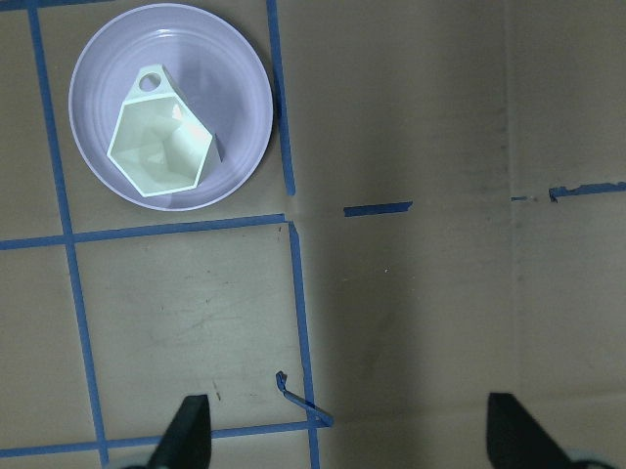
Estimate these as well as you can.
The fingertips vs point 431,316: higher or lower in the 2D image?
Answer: lower
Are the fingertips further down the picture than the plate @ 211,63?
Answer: yes
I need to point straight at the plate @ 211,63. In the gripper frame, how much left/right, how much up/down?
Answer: left: 0.12 m and up: 0.20 m
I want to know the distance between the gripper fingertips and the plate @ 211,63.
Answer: approximately 0.40 m
